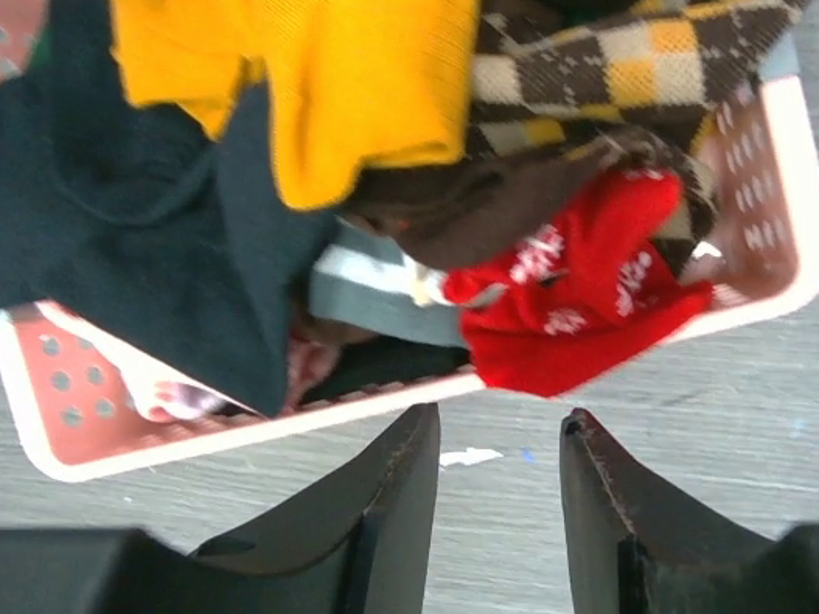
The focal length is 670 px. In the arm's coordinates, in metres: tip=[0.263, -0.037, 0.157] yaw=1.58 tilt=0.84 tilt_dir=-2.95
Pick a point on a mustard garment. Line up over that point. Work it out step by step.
Mustard garment: at (325, 64)
Where the gripper would land: (531, 389)
Gap right in the picture ≈ -0.047 m
Gap up in the picture ≈ 0.085 m
Picture right, in the arm's axes = (cos(yaw), sin(yaw)) = (cos(1.58), sin(1.58)) = (-0.009, 1.000)
Picture up, in the arm's axes = (-sin(yaw), cos(yaw)) = (-1.000, -0.009)
Move = gap right × picture right + gap up × picture up = -0.047 × (-0.009, 1.000) + 0.085 × (-1.000, -0.009) = (-0.085, -0.048) m
Goal = tip + move = (0.263, -0.037) + (-0.085, -0.048) = (0.178, -0.085) m
Length of the move = √((-0.085)² + (-0.048)²) = 0.098 m
Lined up before the move (within 0.02 m)? 0.098 ≥ 0.02, so no
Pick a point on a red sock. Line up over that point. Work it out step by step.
Red sock: at (541, 356)
Where the gripper would land: (531, 389)
Gap right in the picture ≈ 0.002 m
Gap up in the picture ≈ 0.009 m
Picture right, in the arm's axes = (cos(yaw), sin(yaw)) = (cos(1.58), sin(1.58)) = (-0.009, 1.000)
Picture up, in the arm's axes = (-sin(yaw), cos(yaw)) = (-1.000, -0.009)
Move = gap right × picture right + gap up × picture up = 0.002 × (-0.009, 1.000) + 0.009 × (-1.000, -0.009) = (-0.009, 0.002) m
Goal = tip + move = (0.263, -0.037) + (-0.009, 0.002) = (0.254, -0.035) m
Length of the move = √((-0.009)² + 0.002²) = 0.009 m
Lined up before the move (within 0.02 m)? 0.009 < 0.02, so yes
